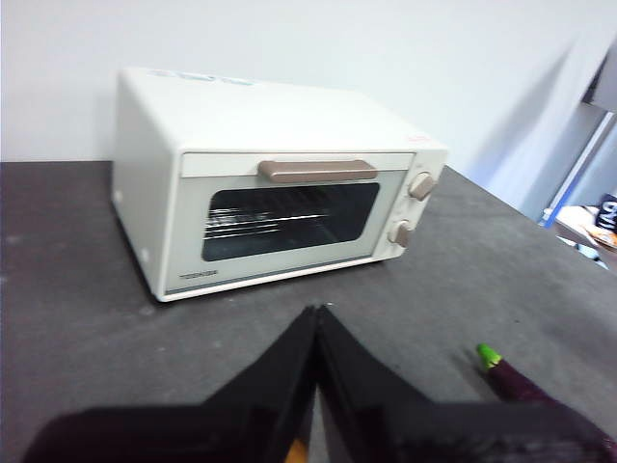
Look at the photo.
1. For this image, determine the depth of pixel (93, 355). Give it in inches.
16.7 inches.
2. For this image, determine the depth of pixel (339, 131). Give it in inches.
19.8 inches.
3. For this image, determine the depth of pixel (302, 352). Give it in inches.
3.9 inches.
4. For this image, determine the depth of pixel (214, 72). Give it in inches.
29.6 inches.
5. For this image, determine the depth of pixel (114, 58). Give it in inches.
25.9 inches.
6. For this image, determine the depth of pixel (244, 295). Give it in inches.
21.6 inches.
